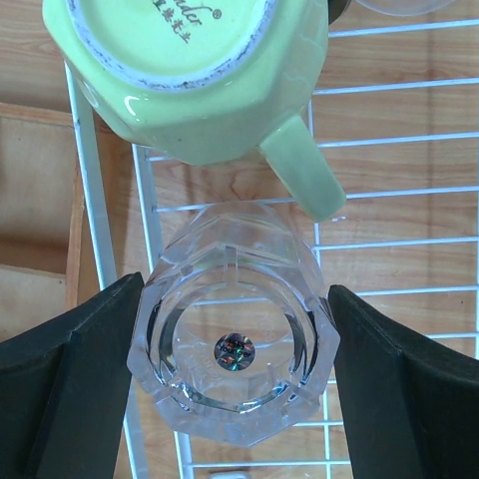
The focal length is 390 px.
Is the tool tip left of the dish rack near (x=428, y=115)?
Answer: yes
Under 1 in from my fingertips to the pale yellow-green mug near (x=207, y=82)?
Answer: no
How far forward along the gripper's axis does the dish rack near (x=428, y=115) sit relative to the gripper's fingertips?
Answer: 12.9 cm in the pointing direction.
